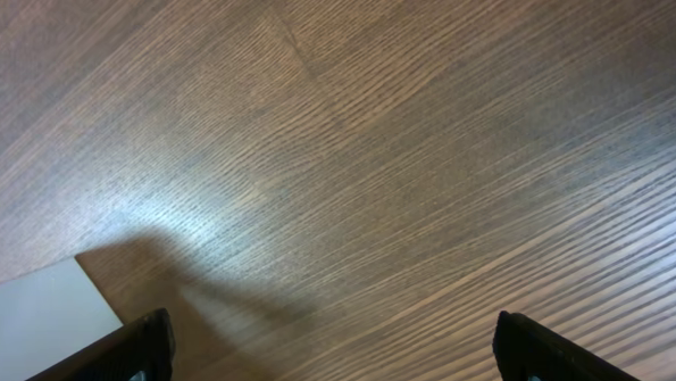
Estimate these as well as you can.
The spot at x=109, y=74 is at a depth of 27.2 cm.
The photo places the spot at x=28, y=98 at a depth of 28.7 cm.
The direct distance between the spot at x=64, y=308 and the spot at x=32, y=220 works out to 8.9 cm.
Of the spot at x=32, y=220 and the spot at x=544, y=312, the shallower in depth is the spot at x=544, y=312.
